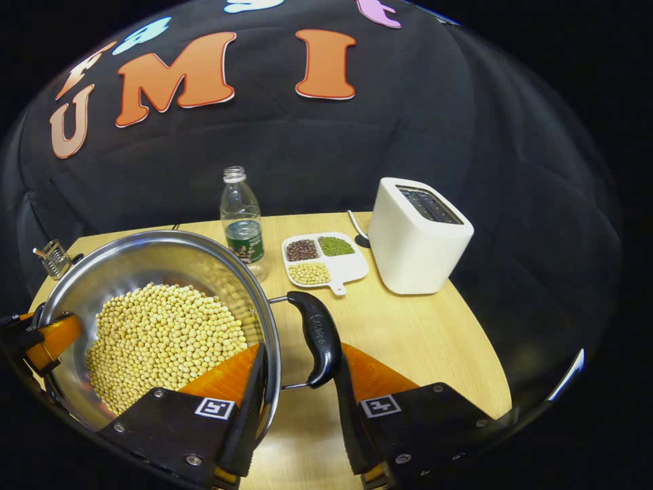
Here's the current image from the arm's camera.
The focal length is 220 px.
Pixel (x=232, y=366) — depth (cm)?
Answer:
approximately 9.1 cm
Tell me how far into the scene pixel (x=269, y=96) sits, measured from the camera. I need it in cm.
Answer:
approximately 38.4 cm
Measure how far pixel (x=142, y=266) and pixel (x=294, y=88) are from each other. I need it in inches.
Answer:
approximately 20.3 in
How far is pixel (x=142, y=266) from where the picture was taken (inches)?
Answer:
approximately 6.5 in
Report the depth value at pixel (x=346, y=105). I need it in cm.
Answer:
approximately 44.6 cm
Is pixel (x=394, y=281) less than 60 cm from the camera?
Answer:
yep
